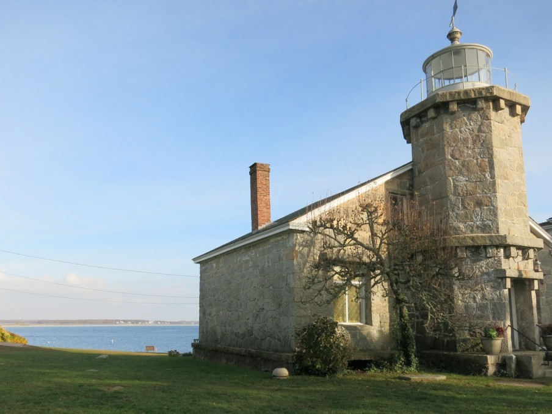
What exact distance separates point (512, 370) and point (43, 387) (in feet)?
33.3

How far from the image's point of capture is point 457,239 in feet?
42.2

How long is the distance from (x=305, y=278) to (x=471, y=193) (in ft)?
16.1

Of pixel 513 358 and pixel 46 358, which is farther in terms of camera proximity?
pixel 46 358

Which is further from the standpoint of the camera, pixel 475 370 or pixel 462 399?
pixel 475 370

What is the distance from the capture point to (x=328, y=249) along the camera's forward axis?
1230 cm

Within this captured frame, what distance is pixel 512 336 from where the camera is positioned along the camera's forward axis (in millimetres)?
13509

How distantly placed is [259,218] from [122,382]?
31.6 feet

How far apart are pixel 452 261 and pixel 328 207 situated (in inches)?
131

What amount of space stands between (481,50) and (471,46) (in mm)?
360

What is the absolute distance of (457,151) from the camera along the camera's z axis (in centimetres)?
1365

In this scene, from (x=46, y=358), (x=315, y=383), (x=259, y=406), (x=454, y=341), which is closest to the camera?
(x=259, y=406)

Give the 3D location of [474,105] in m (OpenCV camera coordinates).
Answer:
(5.29, -2.71, 13.69)

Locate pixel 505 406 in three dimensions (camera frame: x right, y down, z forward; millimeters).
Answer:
(3798, 3294, 8474)

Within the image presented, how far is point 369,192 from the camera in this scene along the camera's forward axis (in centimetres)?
1404

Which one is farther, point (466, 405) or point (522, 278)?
point (522, 278)

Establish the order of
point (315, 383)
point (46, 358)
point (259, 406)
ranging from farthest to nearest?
1. point (46, 358)
2. point (315, 383)
3. point (259, 406)

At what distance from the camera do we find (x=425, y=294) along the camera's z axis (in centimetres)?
1160

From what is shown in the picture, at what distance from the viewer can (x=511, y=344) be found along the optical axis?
12.9 m

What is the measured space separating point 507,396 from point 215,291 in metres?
10.8

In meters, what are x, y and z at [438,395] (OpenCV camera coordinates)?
(2.96, 3.45, 9.38)

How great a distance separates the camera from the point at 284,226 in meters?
12.7

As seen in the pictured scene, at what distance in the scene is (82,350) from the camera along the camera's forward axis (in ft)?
86.0
